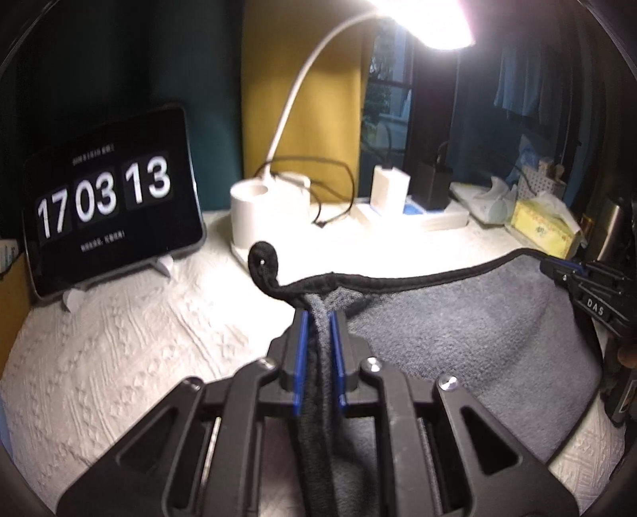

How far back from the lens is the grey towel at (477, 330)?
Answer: 13.6 cm.
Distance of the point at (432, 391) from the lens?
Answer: 6.5 cm.
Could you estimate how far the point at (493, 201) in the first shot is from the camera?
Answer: 33.4 cm.
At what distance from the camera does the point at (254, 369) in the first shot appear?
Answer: 7.4 cm.
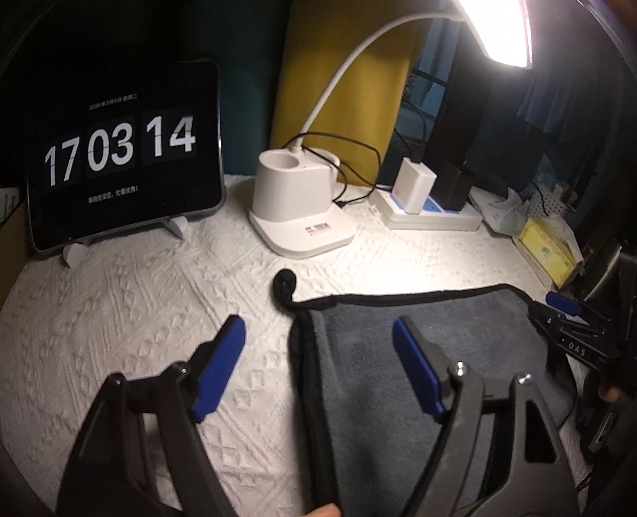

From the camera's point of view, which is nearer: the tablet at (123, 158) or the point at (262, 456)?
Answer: The point at (262, 456).
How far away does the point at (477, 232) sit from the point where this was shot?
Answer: 34.2 cm.
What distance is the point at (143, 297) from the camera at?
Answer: 16.0 cm.
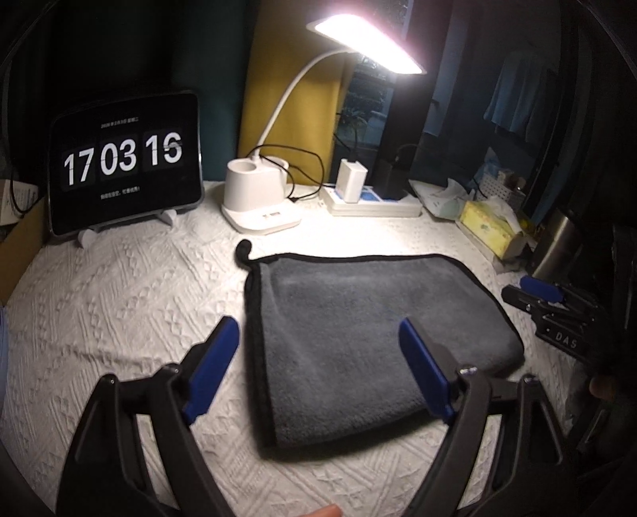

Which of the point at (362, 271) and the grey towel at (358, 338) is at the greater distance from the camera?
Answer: The point at (362, 271).
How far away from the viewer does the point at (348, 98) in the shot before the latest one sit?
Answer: 22.6 cm.
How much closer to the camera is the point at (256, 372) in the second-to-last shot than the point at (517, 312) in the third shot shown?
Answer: 12.8 cm.
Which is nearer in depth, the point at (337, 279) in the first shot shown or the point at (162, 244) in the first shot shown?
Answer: The point at (337, 279) in the first shot shown.
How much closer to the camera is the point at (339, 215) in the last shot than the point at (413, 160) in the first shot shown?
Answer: 8.7 cm.
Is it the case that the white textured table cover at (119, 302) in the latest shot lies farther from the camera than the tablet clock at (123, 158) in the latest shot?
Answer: No.
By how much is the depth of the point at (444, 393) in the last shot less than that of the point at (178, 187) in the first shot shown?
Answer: 16.7 cm.
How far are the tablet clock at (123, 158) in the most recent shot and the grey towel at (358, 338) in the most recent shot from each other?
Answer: 36.3 cm.
